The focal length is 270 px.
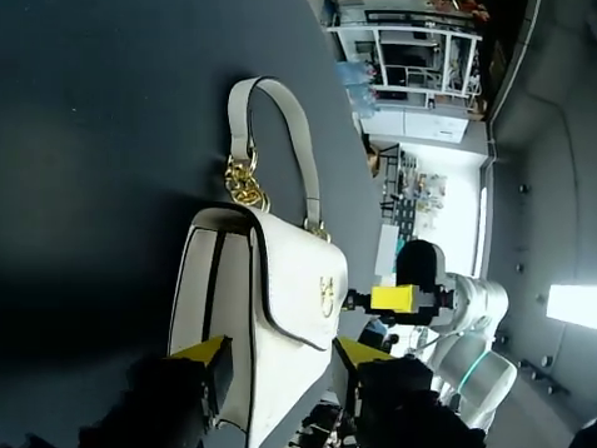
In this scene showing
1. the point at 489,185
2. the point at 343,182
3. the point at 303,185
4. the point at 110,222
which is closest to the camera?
the point at 110,222

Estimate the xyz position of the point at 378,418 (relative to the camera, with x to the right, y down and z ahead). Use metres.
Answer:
(0.025, 0.056, 0.060)

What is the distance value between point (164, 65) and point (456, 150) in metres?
5.395

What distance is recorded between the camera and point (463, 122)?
11.649ft

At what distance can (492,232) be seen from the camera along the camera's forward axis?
169.02 inches

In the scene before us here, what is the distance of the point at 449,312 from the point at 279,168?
0.284 m

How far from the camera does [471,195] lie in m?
4.778

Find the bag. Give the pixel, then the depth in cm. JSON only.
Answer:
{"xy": [257, 312], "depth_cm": 11.7}

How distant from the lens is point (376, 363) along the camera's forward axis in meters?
0.084

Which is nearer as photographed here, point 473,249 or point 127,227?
point 127,227

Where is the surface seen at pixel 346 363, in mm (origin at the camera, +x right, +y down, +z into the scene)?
(19, 52, 89)

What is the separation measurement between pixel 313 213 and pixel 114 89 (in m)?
0.250

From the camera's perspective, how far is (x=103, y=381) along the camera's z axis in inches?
3.43

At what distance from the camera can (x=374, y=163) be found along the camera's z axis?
16.008 ft

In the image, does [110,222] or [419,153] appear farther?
[419,153]

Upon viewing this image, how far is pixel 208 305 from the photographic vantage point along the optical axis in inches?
4.90

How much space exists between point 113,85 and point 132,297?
0.336ft

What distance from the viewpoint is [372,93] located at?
312.5 centimetres
